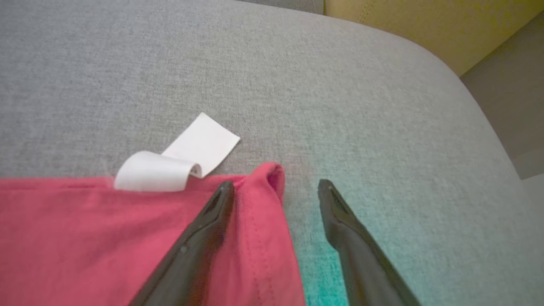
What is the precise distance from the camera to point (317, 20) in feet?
0.675

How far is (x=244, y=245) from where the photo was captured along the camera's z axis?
84mm

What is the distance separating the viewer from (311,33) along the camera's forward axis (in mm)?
184

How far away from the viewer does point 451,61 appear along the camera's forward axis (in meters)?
0.369

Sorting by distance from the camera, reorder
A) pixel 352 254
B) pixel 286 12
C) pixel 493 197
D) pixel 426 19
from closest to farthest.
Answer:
pixel 352 254 → pixel 493 197 → pixel 286 12 → pixel 426 19

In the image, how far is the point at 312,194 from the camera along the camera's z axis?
0.113 m

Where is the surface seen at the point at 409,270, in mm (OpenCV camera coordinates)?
(72, 53, 108)

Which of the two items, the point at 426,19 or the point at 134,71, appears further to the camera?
the point at 426,19

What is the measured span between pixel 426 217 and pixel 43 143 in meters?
0.205

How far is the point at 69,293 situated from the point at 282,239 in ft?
0.254

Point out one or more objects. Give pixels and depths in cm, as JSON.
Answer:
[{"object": "small white tag", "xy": [178, 163], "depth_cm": 8.8}]

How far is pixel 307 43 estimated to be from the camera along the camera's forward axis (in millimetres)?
174

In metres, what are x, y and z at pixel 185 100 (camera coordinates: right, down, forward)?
(-0.049, -0.040, 0.119)

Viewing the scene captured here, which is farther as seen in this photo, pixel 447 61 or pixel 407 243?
pixel 447 61

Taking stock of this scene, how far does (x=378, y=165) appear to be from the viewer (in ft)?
0.433

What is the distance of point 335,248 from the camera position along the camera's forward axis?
8.1cm

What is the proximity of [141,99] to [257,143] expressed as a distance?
6.7cm

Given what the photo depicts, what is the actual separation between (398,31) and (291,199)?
357 mm
